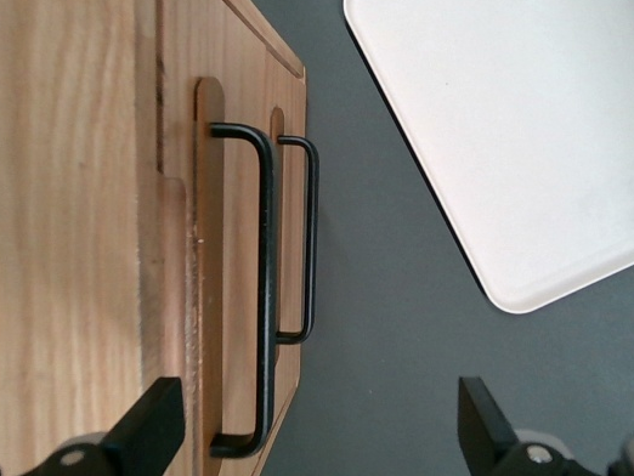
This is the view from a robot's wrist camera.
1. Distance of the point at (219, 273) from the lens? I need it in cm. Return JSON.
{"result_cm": 24.0}
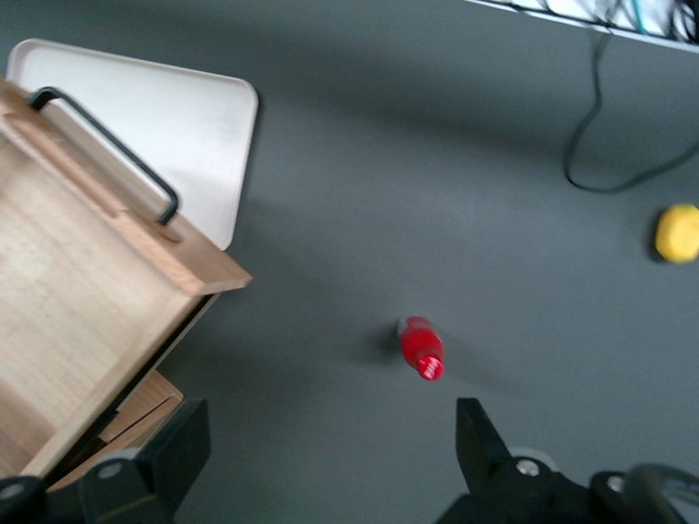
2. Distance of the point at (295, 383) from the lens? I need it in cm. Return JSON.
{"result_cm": 65.3}
